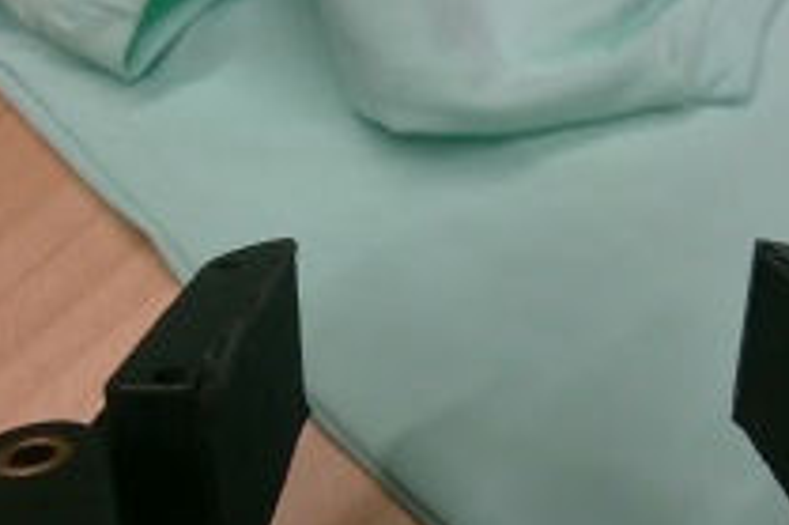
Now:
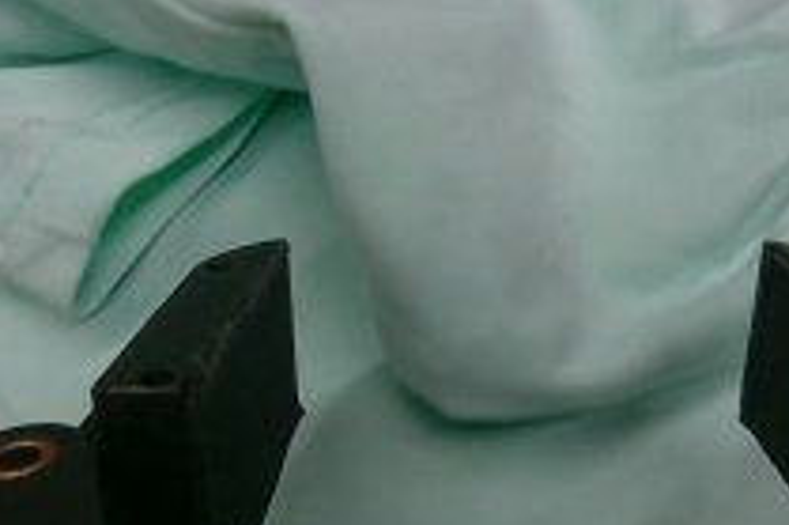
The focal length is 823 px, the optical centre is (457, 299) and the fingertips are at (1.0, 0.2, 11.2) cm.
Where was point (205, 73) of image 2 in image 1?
out of view
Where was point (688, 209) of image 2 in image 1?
[582, 5]
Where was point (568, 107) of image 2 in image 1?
out of view
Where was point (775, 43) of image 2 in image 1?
out of view
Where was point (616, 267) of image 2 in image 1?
[527, 47]
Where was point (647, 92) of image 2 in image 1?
out of view
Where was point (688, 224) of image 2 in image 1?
[581, 18]
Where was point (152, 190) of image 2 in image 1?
out of view
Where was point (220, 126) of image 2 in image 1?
out of view
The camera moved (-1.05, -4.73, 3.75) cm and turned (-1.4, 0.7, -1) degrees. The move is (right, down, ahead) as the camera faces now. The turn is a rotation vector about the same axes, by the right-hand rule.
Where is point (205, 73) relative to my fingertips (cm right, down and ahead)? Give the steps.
Match in image 1: out of view, so can't triangulate
Estimated depth ≈ 12.7 cm
Right of the camera = (x − centre x) × depth ÷ focal length = (205 − 457) × 12.7 ÷ 823 = -3.9 cm
Down from the camera = (y − centre y) × depth ÷ focal length = (73 − 299) × 12.7 ÷ 823 = -3.5 cm
From the fingertips = (right, down, depth) − fingertips = (-3.9, -3.5, 12.7) − (1.0, 0.2, 11.2) = (-4.9, -3.7, 1.5) cm
If I closed now, would that point be between the fingertips? no
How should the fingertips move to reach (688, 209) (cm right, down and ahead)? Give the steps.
Match in image 1: (582, 5)
Lens distortion: small
Corrected for the turn = (582, 5) rotated by (1.4, -0.7, 1) degrees = (578, -15)
Shift in y = -15 − 209 = -224 px
Pixels from centre = -15 − 299 = -314 px
Depth = (focal length × move down − pixels from centre × move ahead) ÷ shift = (823 × (-4.73) − (-314) × 3.75) ÷ (-224) = (-3892.79 − (-1177.5)) ÷ (-224) = -2715.29 ÷ (-224) = 12.1 cm
Right of the camera = (x − centre x) × depth ÷ focal length = (688 − 457) × 12.1 ÷ 823 = 3.4 cm
Down from the camera = (y − centre y) × depth ÷ focal length = (209 − 299) × 12.1 ÷ 823 = -1.3 cm
From the fingertips = (right, down, depth) − fingertips = (3.4, -1.3, 12.1) − (1.0, 0.2, 11.2) = (2.4, -1.5, 0.9) cm
If I closed now, would that point be between the fingertips? maybe
